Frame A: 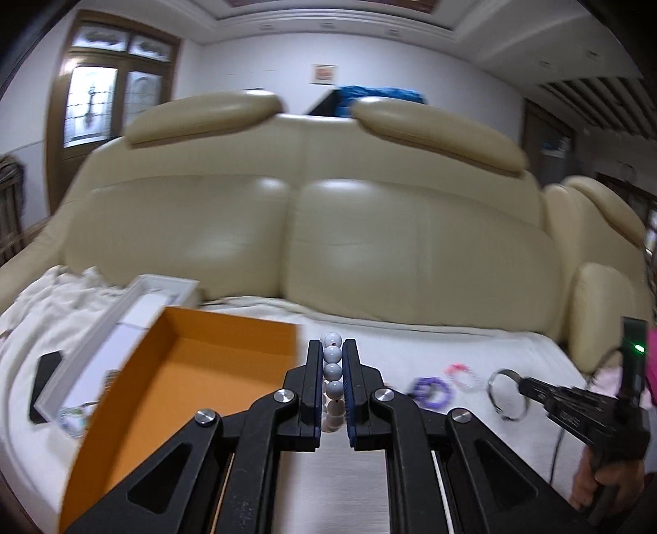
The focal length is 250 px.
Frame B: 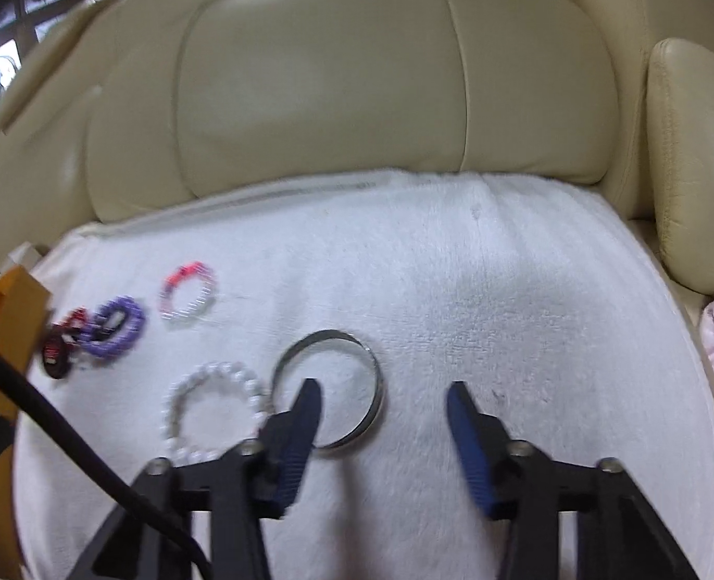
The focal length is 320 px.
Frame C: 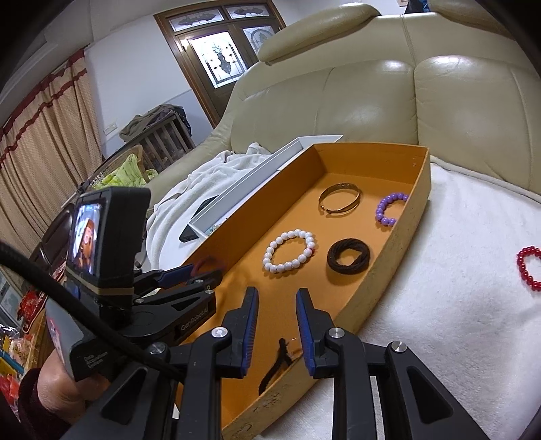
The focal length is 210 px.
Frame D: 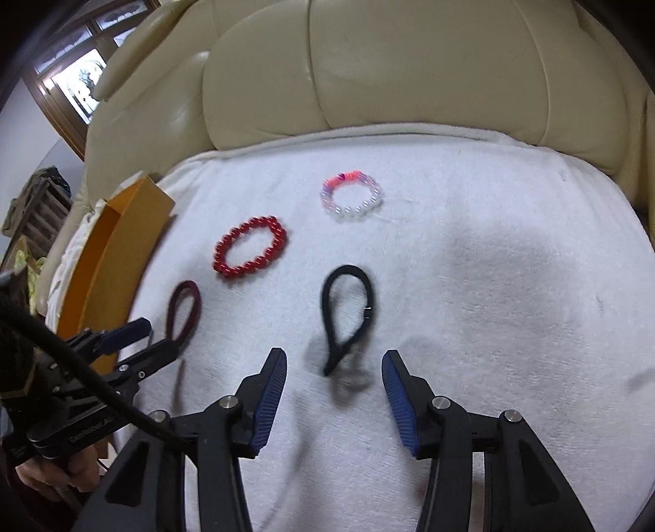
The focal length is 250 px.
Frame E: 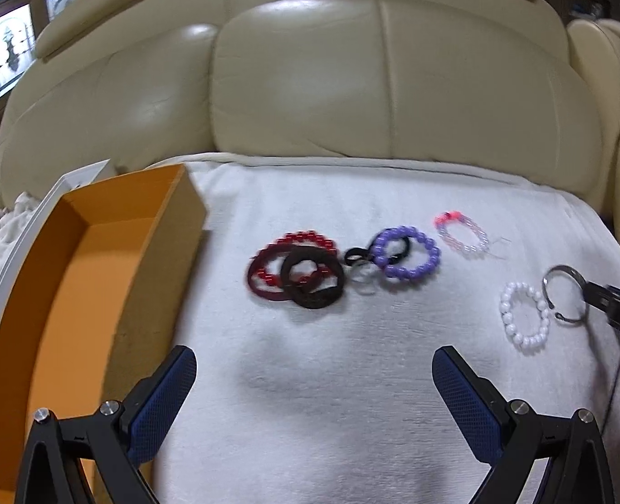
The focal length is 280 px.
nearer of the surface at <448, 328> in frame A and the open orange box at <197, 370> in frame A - The open orange box at <197, 370> in frame A
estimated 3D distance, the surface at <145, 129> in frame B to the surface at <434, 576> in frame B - 435mm
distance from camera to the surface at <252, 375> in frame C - 165mm
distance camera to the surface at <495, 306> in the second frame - 170mm
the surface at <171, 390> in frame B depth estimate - 165mm
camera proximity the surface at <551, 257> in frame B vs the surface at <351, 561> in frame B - The surface at <351, 561> in frame B
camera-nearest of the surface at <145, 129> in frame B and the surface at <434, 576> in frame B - The surface at <434, 576> in frame B
